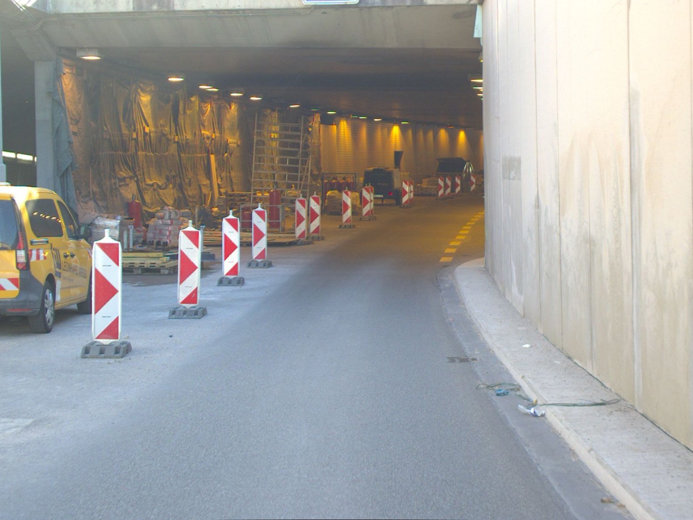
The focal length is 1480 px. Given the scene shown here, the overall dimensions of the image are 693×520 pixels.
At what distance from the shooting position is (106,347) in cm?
1527

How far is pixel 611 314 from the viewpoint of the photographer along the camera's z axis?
12.3 metres

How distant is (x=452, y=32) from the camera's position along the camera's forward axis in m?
29.6

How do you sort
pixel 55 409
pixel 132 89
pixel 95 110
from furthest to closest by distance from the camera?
pixel 132 89 > pixel 95 110 > pixel 55 409

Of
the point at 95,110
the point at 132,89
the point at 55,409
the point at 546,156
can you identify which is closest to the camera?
the point at 55,409

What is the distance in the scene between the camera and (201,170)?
45.0 meters

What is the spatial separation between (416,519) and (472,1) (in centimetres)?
2163

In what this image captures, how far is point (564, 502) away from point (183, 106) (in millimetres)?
35599

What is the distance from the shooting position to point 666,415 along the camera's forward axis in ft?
32.7

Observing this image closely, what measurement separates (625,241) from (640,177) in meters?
0.84

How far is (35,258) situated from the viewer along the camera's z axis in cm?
1729

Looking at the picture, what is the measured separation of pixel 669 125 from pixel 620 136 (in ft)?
6.30

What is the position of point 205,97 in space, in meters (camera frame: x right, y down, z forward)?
(-4.35, -4.97, 45.64)

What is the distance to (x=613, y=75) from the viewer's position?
11734mm

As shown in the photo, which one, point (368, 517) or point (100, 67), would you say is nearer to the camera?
point (368, 517)

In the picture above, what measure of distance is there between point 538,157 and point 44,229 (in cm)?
594

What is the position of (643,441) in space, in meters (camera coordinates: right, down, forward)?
(1.90, 1.15, 9.50)

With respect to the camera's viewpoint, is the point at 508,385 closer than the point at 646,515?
No

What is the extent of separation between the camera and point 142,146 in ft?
124

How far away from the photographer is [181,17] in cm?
2899

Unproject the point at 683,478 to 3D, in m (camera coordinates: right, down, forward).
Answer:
(1.85, 1.19, 8.19)

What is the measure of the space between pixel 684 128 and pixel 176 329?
1034cm

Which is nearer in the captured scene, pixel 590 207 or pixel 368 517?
pixel 368 517
